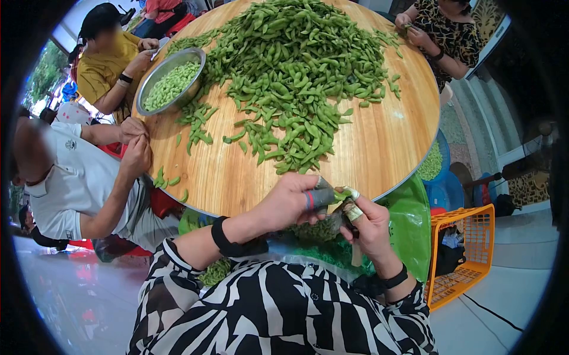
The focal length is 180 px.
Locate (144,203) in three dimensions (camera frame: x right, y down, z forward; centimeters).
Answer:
(-61.0, 8.1, 60.7)

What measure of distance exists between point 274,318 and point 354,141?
36.3 centimetres

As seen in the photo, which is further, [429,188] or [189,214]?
[429,188]

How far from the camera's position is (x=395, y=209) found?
1.561ft

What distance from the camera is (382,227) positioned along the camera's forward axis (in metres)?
0.248

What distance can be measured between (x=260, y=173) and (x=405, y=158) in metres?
0.338

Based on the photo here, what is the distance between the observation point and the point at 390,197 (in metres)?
0.496

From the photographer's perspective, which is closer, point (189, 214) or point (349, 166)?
point (349, 166)

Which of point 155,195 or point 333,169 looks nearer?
point 333,169

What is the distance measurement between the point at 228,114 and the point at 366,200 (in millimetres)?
357

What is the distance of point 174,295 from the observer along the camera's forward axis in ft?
0.580

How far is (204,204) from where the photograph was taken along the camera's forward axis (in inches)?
14.45

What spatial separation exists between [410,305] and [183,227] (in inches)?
24.56

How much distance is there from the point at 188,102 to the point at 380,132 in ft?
1.620

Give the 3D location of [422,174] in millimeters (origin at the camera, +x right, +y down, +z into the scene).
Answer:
(706, -57, 745)

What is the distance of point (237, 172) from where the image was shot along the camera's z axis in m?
0.376

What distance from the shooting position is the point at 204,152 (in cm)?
39.0

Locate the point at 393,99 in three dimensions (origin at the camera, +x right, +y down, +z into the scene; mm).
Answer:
(291, -234, 389)

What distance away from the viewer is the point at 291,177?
249 millimetres

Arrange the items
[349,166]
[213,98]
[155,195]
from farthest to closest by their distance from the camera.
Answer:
1. [155,195]
2. [213,98]
3. [349,166]

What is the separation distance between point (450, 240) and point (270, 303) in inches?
28.81

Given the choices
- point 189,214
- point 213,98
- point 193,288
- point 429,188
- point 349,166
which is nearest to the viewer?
point 193,288

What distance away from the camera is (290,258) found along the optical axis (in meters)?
0.343
